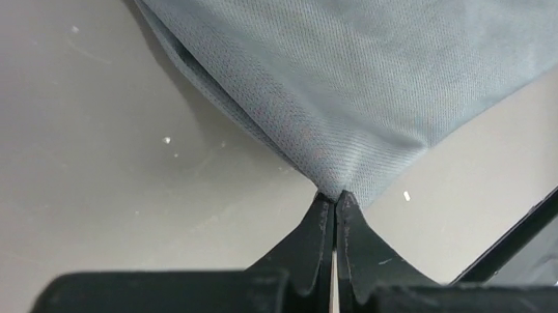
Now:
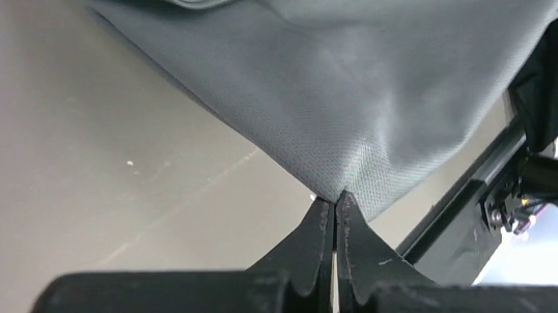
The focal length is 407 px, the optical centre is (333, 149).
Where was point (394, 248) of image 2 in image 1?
[479, 255]
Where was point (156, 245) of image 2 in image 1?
[196, 255]
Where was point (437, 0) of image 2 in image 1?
out of view
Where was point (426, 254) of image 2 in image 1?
[512, 259]
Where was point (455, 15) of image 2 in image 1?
out of view
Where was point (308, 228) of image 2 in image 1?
on the gripper
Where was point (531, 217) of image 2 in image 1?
out of view
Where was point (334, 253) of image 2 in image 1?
on the gripper
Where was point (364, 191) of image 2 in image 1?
moved
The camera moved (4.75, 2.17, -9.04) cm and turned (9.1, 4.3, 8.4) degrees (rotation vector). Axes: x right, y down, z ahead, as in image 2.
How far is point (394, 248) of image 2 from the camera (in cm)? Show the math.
In image 1: (479, 255)
Lens distortion: small
Without the rotation = (479, 255) rotated by (-9.1, -4.3, -8.4) degrees = (471, 302)
Shift in x = 471 - 394 = 77 px
Pixels from centre = 471 - 333 = 138 px
Depth = (focal length · move right - pixels from centre · move ahead) / shift = (407 · 4.75 - 138 · (-9.04)) / 77 = (1933.25 - (-1247.52)) / 77 = 3180.77 / 77 = 41.3 cm
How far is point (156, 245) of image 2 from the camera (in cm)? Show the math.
In image 1: (196, 255)
Lens distortion: small
Without the rotation = (196, 255) rotated by (-9.1, -4.3, -8.4) degrees = (175, 355)
Shift in y = 355 - 245 = 110 px
Pixels from centre = 355 - 149 = 206 px
Depth = (focal length · move down - pixels from centre · move ahead) / shift = (407 · 2.17 - 206 · (-9.04)) / 110 = (883.19 - (-1862.24)) / 110 = 2745.43 / 110 = 25.0 cm
